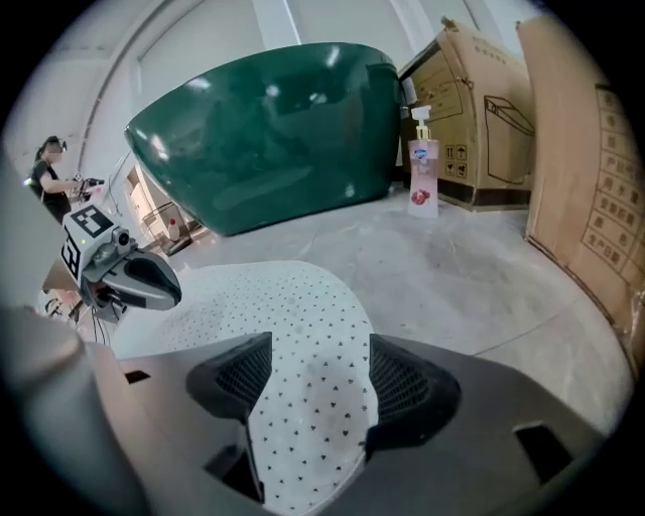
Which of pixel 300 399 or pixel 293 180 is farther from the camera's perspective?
pixel 293 180

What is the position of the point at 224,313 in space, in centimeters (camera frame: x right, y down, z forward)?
(-14.6, 8.3, 20.3)

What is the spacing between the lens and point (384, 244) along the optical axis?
0.270 metres

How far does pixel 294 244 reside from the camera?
356mm

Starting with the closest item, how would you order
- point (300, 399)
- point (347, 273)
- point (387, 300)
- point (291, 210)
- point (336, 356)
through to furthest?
point (300, 399) < point (336, 356) < point (387, 300) < point (347, 273) < point (291, 210)

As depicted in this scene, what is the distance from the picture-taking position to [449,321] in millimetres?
122

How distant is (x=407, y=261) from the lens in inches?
8.49

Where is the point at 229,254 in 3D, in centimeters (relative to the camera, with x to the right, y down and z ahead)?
(-26.6, -1.5, 40.9)

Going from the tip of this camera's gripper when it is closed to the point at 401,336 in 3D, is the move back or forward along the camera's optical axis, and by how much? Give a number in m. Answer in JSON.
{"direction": "forward", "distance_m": 0.022}

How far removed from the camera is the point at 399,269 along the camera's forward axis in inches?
8.11

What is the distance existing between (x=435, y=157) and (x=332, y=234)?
293 mm

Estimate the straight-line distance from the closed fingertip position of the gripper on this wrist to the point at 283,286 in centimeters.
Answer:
13.3

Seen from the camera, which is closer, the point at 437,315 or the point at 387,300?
the point at 437,315

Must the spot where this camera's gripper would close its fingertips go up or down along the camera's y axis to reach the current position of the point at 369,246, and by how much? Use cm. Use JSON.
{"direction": "up", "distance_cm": 7.8}

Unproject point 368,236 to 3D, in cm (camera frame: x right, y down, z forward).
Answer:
(10.1, -4.9, 31.1)

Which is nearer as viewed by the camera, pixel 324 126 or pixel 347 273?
pixel 347 273

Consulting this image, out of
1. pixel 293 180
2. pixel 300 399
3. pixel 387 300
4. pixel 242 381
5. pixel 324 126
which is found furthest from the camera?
pixel 293 180

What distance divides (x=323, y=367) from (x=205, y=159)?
1.937ft

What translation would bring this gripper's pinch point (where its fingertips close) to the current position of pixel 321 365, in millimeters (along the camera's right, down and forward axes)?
(9, 42, 15)

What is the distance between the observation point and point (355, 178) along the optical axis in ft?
1.510

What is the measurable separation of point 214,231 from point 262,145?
0.404 meters

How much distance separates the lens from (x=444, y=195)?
15.94 inches

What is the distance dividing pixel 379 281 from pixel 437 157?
311 mm

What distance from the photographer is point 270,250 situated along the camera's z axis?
36.0 cm

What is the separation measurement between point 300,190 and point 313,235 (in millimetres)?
192

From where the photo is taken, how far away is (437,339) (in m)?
0.113

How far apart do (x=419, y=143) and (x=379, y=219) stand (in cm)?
20.2
